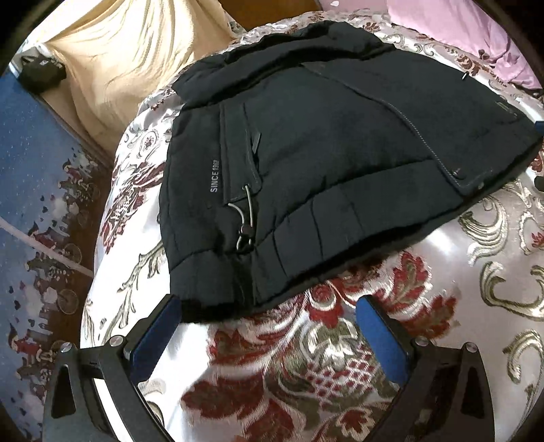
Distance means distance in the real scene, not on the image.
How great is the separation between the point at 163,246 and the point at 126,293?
2.22 inches

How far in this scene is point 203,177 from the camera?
188mm

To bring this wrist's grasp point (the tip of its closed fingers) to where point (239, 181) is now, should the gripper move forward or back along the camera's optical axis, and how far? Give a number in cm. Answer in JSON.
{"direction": "forward", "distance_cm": 5.1}

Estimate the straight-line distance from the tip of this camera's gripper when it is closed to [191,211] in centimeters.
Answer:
8.8

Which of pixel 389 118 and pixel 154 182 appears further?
pixel 154 182

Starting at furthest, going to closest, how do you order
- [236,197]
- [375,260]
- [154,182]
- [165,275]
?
[154,182] → [236,197] → [165,275] → [375,260]

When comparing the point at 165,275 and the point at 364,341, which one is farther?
the point at 165,275

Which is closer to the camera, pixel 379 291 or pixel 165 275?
pixel 379 291

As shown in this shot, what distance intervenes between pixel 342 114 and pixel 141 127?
53.4cm

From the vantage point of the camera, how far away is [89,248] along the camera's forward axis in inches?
24.61

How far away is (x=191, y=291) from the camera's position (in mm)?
115

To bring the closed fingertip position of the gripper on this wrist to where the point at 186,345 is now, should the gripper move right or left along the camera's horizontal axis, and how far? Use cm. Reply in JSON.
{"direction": "left", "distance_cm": 5.2}

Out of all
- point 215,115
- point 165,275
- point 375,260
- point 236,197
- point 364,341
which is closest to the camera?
point 364,341

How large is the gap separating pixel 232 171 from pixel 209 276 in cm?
11.1

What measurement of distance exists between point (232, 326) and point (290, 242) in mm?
60

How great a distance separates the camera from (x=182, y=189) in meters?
0.17

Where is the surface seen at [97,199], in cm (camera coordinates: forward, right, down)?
(74.6, -82.8, -18.3)

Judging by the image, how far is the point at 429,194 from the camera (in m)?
0.10

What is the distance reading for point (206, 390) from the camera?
86mm

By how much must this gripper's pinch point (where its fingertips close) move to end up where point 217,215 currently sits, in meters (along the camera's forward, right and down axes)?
(0.030, -0.040, -0.052)

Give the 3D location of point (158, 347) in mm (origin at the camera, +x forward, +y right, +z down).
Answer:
(76, -50, 50)

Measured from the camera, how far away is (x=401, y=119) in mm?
125

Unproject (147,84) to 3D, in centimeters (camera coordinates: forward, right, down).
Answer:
(78.0, -67.3, -84.8)

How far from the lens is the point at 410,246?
0.380ft

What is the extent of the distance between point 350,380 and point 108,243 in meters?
0.27

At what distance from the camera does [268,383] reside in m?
0.09

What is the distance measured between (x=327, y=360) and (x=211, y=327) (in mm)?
70
